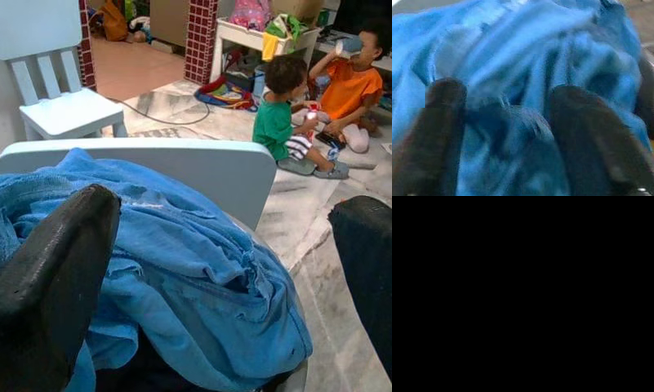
In the comparison between the spot at pixel (x=542, y=59) and the spot at pixel (x=614, y=65), the closer to the camera is the spot at pixel (x=542, y=59).
In the comparison between the blue cloth at pixel (x=544, y=54) and the spot at pixel (x=594, y=37), the closer to the camera is the blue cloth at pixel (x=544, y=54).
In the comparison between the spot at pixel (x=632, y=141) and the spot at pixel (x=419, y=52), the closer to the camera is the spot at pixel (x=632, y=141).
In the comparison between the spot at pixel (x=438, y=157) and the spot at pixel (x=496, y=17), the closer to the camera is the spot at pixel (x=438, y=157).
In the real scene, the spot at pixel (x=594, y=37) and the blue cloth at pixel (x=544, y=54) are separated by 5.0 centimeters, point to point.
